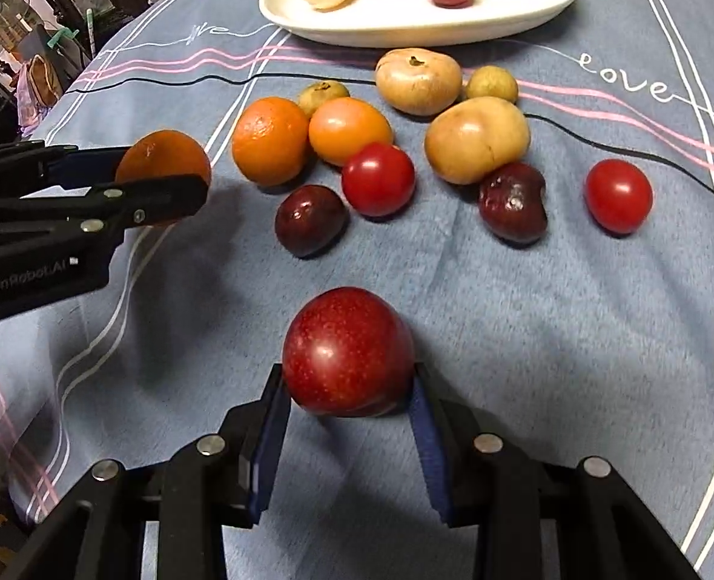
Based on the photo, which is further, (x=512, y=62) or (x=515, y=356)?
(x=512, y=62)

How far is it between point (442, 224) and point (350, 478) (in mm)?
109

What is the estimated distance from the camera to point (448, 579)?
0.10 m

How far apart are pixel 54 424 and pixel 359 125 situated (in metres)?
0.25

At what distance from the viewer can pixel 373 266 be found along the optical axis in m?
0.15

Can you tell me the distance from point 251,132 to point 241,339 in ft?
0.31

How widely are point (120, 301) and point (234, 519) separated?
0.557 feet

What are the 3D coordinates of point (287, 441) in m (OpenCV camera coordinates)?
(-0.027, 0.059, 0.136)

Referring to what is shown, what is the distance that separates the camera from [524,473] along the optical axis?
65mm

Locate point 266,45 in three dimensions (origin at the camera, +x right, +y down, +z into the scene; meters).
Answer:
(-0.070, -0.190, 0.238)

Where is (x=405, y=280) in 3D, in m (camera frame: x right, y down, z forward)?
(0.019, -0.004, 0.149)

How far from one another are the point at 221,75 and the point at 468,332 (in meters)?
0.26

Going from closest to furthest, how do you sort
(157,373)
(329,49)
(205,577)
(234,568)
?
(205,577) < (234,568) < (157,373) < (329,49)

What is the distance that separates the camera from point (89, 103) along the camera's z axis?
12.27 inches

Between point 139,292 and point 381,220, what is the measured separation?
0.451ft

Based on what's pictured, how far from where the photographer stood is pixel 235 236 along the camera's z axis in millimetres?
180

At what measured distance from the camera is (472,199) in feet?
0.51

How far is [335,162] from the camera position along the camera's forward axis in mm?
168

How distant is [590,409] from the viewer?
112 mm

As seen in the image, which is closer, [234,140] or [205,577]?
[205,577]

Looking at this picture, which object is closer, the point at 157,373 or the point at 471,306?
the point at 471,306

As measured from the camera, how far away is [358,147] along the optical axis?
6.26 inches

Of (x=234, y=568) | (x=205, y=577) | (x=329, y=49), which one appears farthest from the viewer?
(x=329, y=49)
